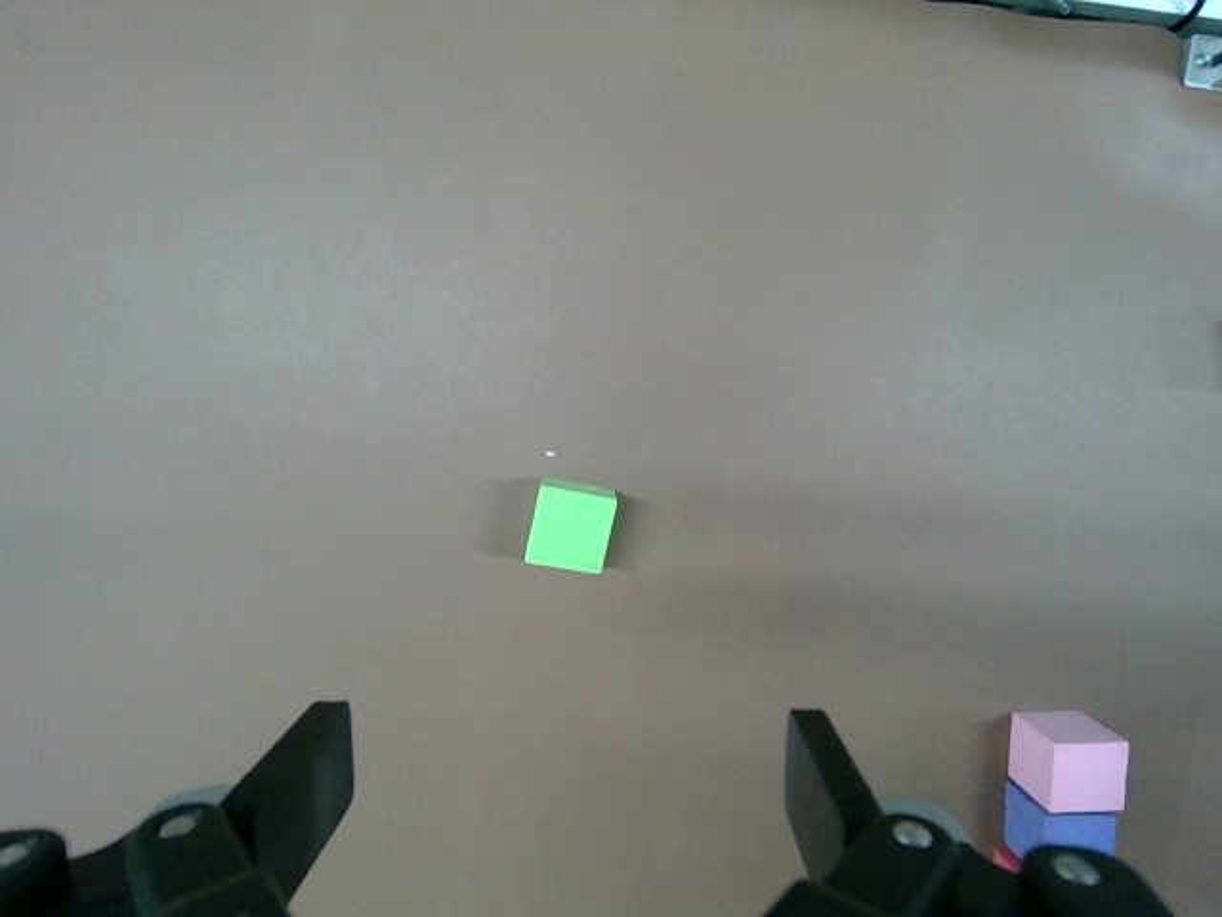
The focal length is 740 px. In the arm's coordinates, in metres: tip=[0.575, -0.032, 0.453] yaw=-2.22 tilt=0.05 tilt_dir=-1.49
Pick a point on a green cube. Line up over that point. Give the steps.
Green cube: pixel (575, 514)
Spot straight below the gripper: (585, 520)
Offset right in the image ≈ -0.007 m
Offset up in the image ≈ 0.005 m
Image right, in the arm's axes = (cos(yaw), sin(yaw)) = (cos(-2.22), sin(-2.22)) = (-0.605, -0.797)
Image up, in the arm's axes = (-sin(yaw), cos(yaw)) = (0.797, -0.605)
Move = offset right * image right + offset up * image up = -0.007 * (-0.605, -0.797) + 0.005 * (0.797, -0.605) = (0.008, 0.003) m
New position = tip + move = (0.575, -0.032) + (0.008, 0.003) = (0.583, -0.029) m
Distance to move = sqrt(0.008^2 + 0.003^2) = 0.009 m
Lined up to begin with (within 0.02 m)? 0.009 < 0.02, so yes
